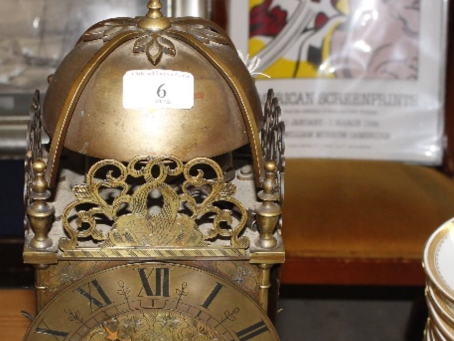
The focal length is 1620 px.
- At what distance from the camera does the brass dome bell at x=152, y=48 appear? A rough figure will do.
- 112 cm
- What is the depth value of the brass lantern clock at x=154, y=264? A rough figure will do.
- 111 cm
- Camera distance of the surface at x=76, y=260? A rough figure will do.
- 111 cm
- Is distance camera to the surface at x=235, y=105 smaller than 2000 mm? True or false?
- True
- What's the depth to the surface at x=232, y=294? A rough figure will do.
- 112 cm
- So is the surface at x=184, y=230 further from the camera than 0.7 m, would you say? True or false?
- True
